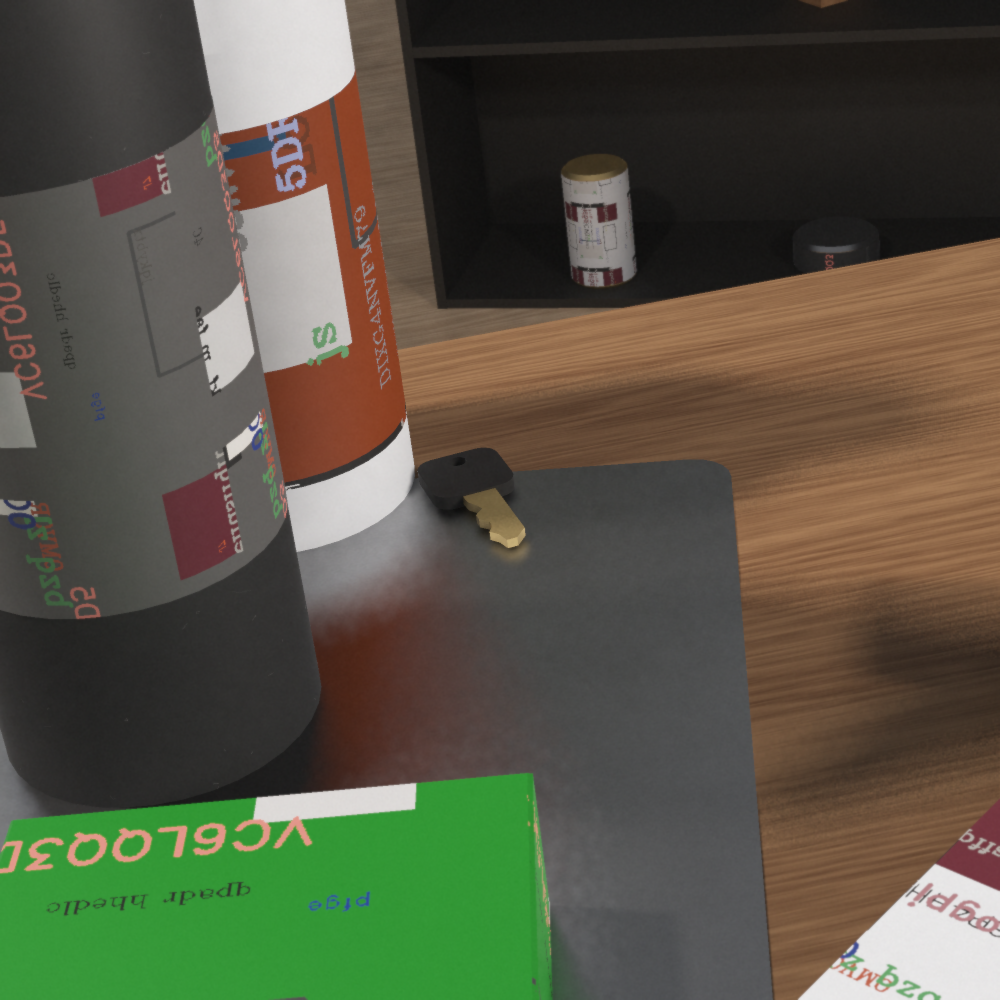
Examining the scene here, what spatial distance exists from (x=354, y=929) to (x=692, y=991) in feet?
0.181

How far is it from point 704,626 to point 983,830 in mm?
117

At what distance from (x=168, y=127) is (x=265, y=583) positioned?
0.084 meters

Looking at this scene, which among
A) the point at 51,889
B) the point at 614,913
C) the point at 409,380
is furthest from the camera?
the point at 409,380

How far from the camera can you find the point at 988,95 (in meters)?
2.081

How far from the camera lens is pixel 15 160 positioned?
309 millimetres

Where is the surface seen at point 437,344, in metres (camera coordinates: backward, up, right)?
(-0.522, 0.039, -0.016)

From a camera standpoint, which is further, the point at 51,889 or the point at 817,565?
the point at 817,565

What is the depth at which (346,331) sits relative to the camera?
42.4 cm

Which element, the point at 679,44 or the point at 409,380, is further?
the point at 679,44

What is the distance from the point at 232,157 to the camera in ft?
1.299

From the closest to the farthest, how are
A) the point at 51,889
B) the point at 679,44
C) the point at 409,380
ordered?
the point at 51,889, the point at 409,380, the point at 679,44

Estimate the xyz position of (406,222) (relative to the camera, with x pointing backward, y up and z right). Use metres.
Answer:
(-2.340, 0.313, -0.105)

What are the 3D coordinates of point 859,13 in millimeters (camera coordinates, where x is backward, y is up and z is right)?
(-1924, 451, 333)

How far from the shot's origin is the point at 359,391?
0.431 metres

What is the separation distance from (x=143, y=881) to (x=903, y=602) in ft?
0.534

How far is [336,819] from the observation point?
314 mm

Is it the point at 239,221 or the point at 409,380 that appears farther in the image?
the point at 409,380

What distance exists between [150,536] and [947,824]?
139 millimetres

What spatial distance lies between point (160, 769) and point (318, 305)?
0.340ft

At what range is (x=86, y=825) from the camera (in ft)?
1.048

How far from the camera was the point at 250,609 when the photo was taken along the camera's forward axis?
361mm

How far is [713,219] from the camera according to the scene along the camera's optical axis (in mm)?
2216
